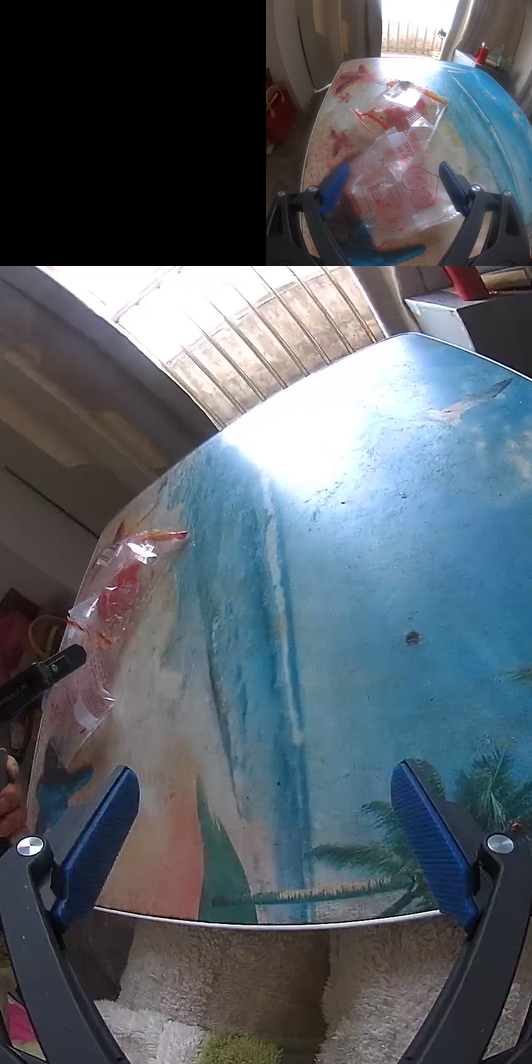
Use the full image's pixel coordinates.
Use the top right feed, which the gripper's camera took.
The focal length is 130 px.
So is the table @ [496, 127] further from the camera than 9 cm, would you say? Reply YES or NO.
YES
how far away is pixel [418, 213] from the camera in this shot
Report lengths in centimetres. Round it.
10
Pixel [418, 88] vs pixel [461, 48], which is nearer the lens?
pixel [418, 88]
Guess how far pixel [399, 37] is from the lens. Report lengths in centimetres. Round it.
156
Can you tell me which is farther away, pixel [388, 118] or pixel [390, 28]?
pixel [390, 28]
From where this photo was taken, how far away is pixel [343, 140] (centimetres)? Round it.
16
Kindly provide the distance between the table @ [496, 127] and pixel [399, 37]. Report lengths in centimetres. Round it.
202
